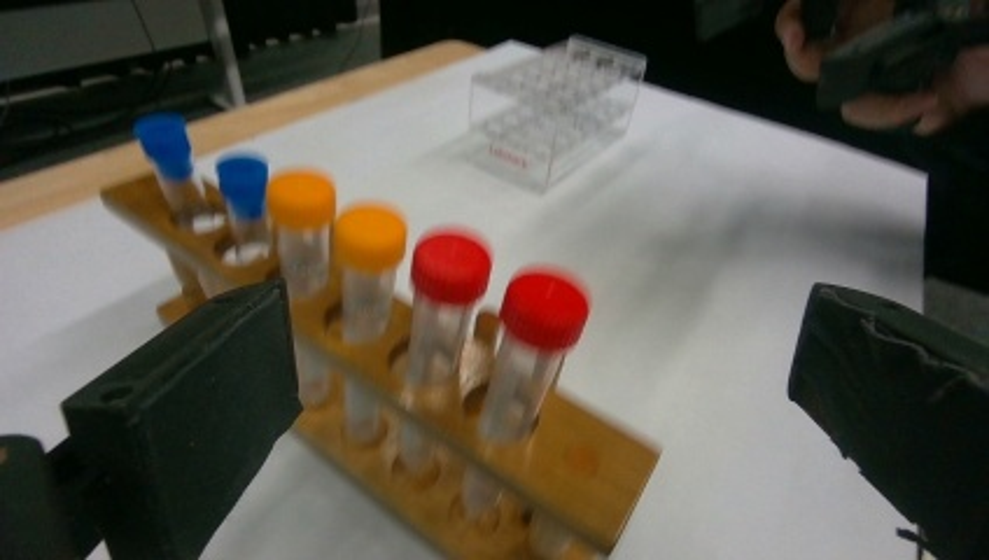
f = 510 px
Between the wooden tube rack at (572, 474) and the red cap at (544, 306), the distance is 53 mm.
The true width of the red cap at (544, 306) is 19 mm.
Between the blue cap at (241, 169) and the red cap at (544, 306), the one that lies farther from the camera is the blue cap.
